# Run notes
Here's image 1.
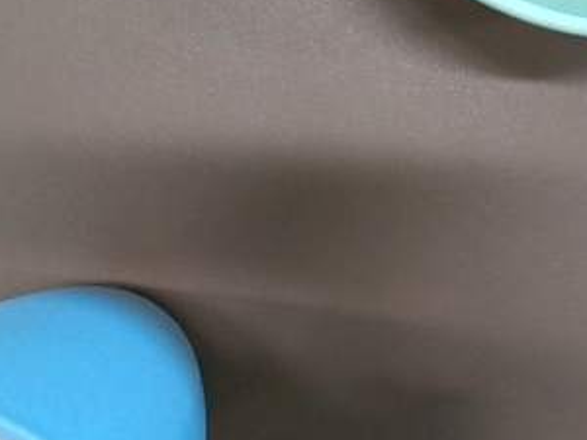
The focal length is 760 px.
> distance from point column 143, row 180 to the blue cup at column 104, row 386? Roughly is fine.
79 mm.
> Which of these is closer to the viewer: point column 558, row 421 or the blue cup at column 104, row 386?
The blue cup at column 104, row 386.
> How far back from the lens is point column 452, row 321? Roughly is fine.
209 mm.
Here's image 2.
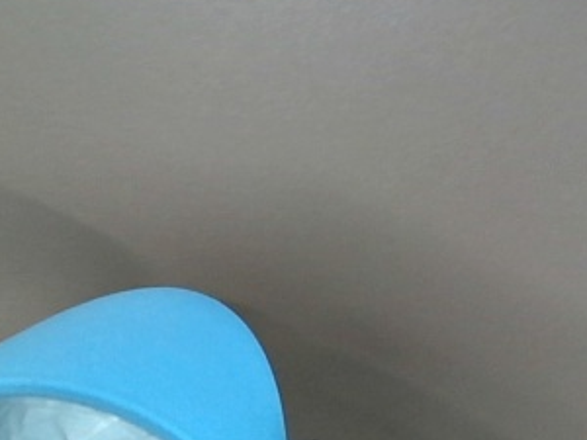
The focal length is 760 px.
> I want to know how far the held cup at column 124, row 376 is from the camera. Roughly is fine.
129 mm.
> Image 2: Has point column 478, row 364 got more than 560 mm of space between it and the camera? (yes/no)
No.
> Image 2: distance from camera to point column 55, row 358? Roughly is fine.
129 mm.
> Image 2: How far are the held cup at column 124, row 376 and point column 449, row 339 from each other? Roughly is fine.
155 mm.
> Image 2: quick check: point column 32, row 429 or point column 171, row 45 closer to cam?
Point column 32, row 429.
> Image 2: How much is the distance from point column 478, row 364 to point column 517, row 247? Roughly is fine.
43 mm.
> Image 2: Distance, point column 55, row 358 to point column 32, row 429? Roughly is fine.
45 mm.
